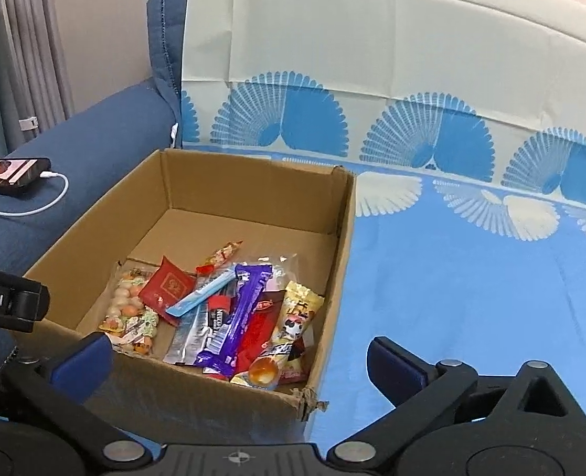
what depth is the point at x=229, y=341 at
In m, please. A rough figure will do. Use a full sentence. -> The distance between the lens and the point at x=229, y=341 is 0.36 meters.
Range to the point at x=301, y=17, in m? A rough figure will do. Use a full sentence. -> From the viewpoint of this photo, the point at x=301, y=17 is 0.65 meters away.
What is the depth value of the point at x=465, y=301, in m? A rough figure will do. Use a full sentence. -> By my estimate, the point at x=465, y=301 is 0.49 meters from the camera.
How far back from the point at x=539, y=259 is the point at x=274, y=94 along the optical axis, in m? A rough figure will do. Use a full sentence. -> The depth of the point at x=274, y=94 exceeds that of the point at x=539, y=259 by 0.16 meters.
